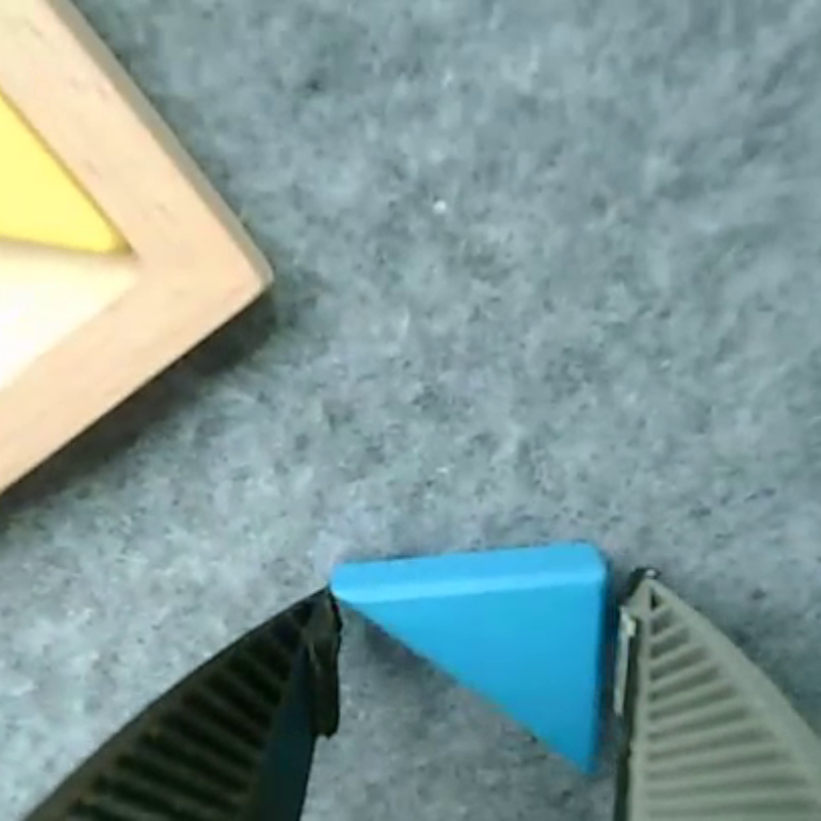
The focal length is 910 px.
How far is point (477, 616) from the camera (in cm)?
11.4
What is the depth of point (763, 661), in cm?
12.6
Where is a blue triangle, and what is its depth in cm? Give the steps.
Position in the image: (506, 622)
Opposite edges: (457, 677), (547, 546)
Span in the image = sqrt((547 - 457)^2 + (677 - 546)^2) = 159 px
True span ≈ 2.1 cm
Depth = focal length * true span / span in the image = 910 * 2.1 / 159 = 12.0 cm
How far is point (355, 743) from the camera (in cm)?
13.4
